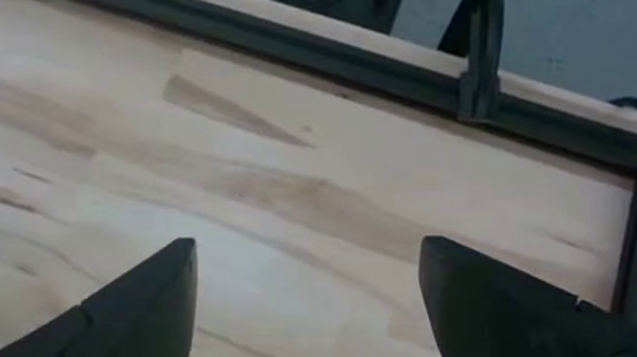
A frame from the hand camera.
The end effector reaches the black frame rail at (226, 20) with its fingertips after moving 3.3 centimeters left, 2.3 centimeters up and 26.9 centimeters forward.
